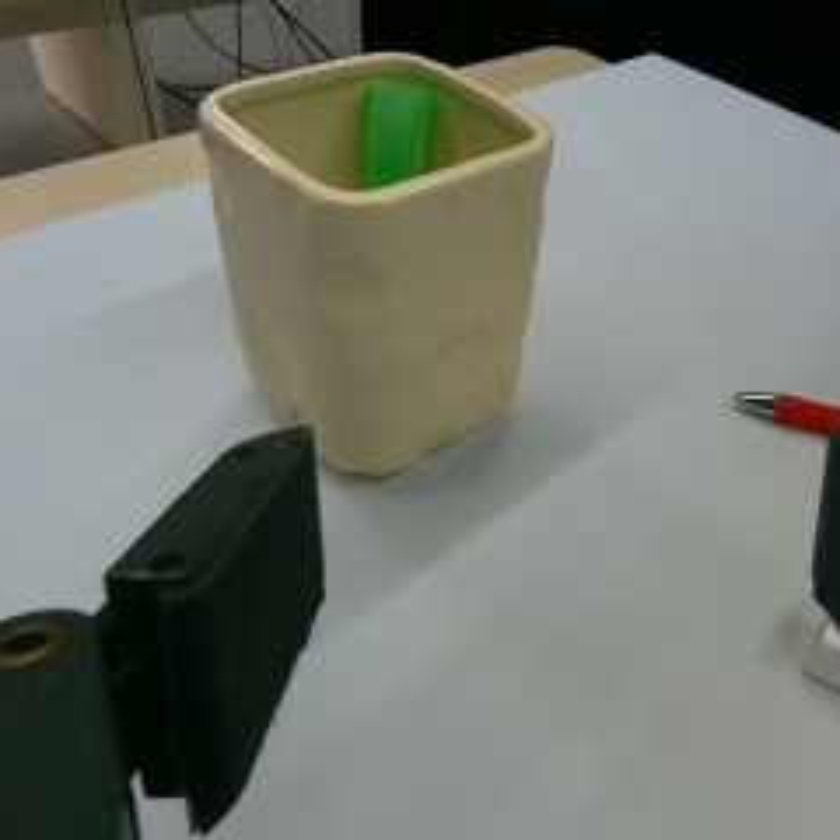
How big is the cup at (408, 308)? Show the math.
Actual span ≈ 13.0 cm
Opposite edges: (360, 58), (435, 447)
Apparent span = sqrt((435 - 360)^2 + (447 - 58)^2) = 396 px
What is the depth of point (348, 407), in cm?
23.5
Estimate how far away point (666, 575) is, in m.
0.25
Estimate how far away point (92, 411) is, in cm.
27.8
